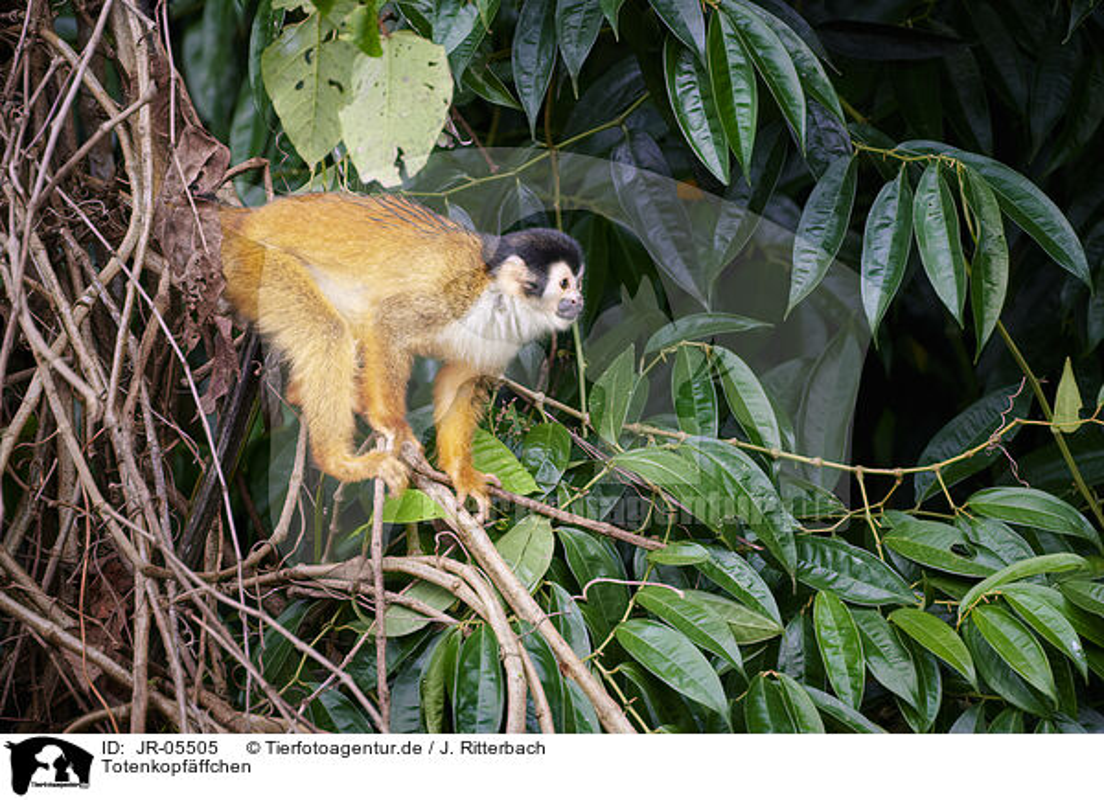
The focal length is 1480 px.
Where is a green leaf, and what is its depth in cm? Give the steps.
Pixel: (1023, 206)
Endpoints: (906, 142), (1092, 282)
Size in pixels = √((1092 - 906)² + (282 - 142)²) = 233 px
True size ≈ 17.6 cm
Depth = focal length × true size / size in pixels = 1480 × 17.6 / 233 = 111.8 cm
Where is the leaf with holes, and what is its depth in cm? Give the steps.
Pixel: (396, 107)
Endpoints: (372, 179), (420, 37)
Size in pixels = √((420 - 372)² + (179 - 37)²) = 150 px
True size ≈ 9.3 cm
Depth = focal length × true size / size in pixels = 1480 × 9.3 / 150 = 91.8 cm
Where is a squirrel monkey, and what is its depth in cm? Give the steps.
Pixel: (392, 315)
Endpoints: (223, 271), (569, 326)
Size in pixels = √((569 - 223)² + (326 - 271)²) = 350 px
True size ≈ 24.3 cm
Depth = focal length × true size / size in pixels = 1480 × 24.3 / 350 = 102.8 cm
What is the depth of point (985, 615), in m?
1.03
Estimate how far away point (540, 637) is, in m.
0.97
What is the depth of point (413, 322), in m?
1.02
